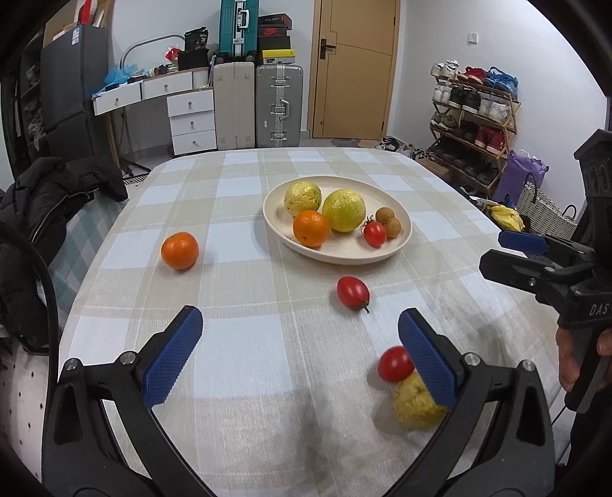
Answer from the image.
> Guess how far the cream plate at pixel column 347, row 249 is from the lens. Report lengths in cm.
27.0 cm
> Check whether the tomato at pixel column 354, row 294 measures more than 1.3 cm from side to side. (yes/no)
Yes
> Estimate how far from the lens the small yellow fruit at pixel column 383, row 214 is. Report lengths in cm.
30.4 cm
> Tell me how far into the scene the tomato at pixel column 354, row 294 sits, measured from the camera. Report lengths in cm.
20.7 cm
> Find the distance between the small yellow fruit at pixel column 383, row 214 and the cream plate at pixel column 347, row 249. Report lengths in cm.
8.1 cm
